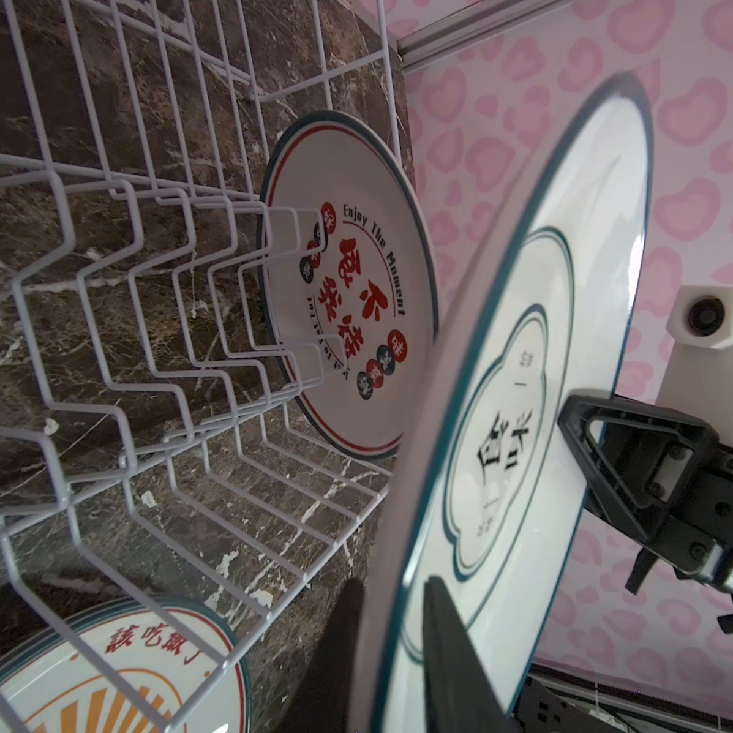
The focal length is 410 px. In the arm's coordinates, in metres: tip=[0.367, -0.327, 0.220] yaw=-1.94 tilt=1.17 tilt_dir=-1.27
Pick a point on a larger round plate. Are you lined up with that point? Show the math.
Larger round plate: pixel (353, 293)
Spot straight below the gripper: (11, 522)
Gap right in the picture ≈ 0.131 m
Gap up in the picture ≈ 0.121 m
Picture right, in the arm's axes = (cos(yaw), sin(yaw)) = (cos(-1.94), sin(-1.94)) = (-0.361, -0.933)
Picture up, in the arm's axes = (-sin(yaw), cos(yaw)) = (0.933, -0.361)
Move = gap right × picture right + gap up × picture up = 0.131 × (-0.361, -0.933) + 0.121 × (0.933, -0.361) = (0.066, -0.166) m
New position = tip + move = (0.367, -0.327) + (0.066, -0.166) = (0.433, -0.493) m
Distance to move = √(0.066² + (-0.166)²) = 0.179 m
Lined up (within 0.02 m)? 0.179 ≥ 0.02, so no
